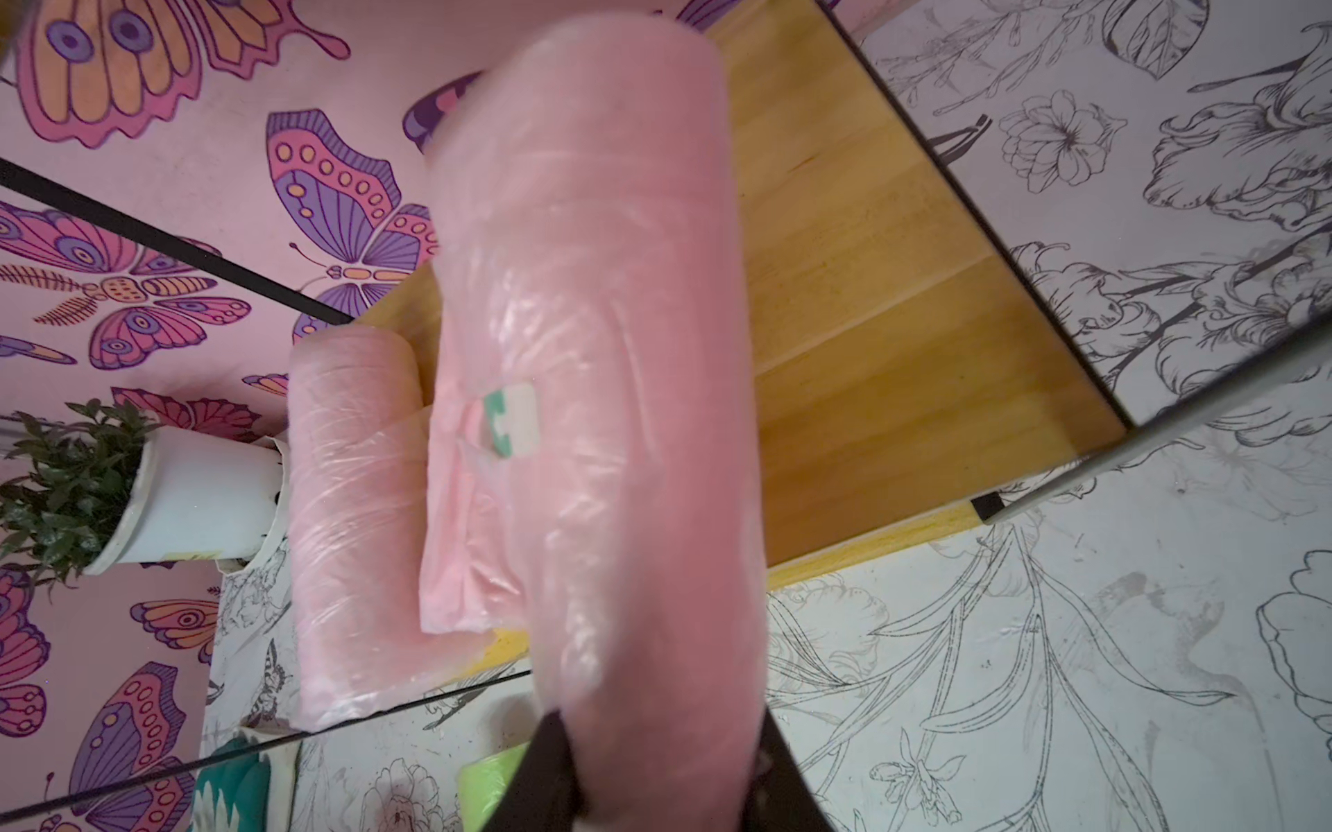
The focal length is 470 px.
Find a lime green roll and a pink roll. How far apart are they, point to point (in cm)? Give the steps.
Lime green roll: pixel (483, 778), depth ≈ 31.2 cm
Pink roll: pixel (368, 656), depth ≈ 13.8 cm
Gap in the image plane ≈ 16.4 cm
Depth gap = 31.2 − 13.8 = 17.4 cm
Distance = √(gap in the image plane² + depth gap²) = √(16.4² + 17.4²) = 23.9 cm
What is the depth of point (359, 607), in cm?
14.4
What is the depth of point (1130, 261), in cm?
25.3
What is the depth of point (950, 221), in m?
0.131
